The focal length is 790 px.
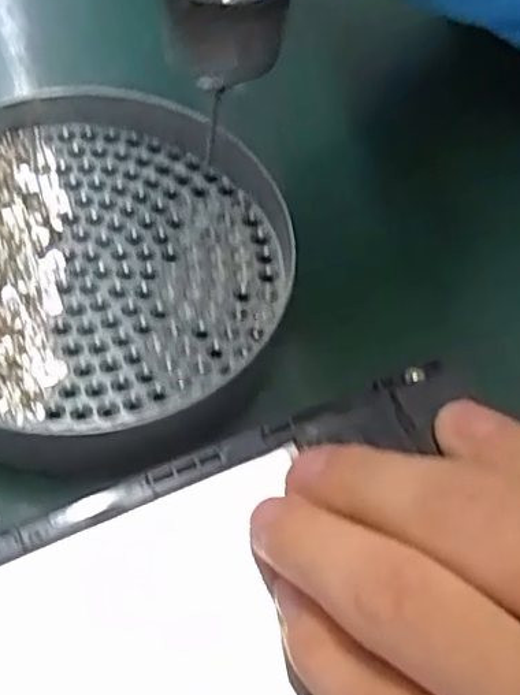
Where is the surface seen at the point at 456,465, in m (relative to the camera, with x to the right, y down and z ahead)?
(0.034, 0.021, 0.142)

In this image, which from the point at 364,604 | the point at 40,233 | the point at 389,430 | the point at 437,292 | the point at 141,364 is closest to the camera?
the point at 364,604

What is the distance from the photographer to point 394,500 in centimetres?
14.1

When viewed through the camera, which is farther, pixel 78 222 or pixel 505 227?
pixel 505 227

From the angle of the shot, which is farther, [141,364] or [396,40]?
[396,40]

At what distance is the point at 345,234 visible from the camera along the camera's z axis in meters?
0.27

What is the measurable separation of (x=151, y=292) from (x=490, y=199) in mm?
123

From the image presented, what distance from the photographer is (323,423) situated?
18.2cm

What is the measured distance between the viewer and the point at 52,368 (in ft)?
0.66

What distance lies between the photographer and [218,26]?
18.1 cm

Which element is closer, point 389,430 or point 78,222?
point 389,430

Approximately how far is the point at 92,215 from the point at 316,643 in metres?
0.14

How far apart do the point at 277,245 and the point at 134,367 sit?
0.182 feet

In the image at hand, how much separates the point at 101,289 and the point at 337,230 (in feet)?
0.28

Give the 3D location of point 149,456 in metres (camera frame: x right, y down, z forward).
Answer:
(-0.029, 0.028, 0.203)

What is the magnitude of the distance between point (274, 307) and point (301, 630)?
0.10 meters

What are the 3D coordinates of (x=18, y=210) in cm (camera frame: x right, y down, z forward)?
(-6.7, -3.7, 23.1)

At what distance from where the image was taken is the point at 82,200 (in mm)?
239

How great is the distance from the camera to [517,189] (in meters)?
0.28

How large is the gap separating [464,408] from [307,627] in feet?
0.21

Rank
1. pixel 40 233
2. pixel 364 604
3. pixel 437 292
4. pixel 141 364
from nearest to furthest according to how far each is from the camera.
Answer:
pixel 364 604, pixel 141 364, pixel 40 233, pixel 437 292

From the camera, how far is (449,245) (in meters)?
0.28

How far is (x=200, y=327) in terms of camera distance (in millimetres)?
216
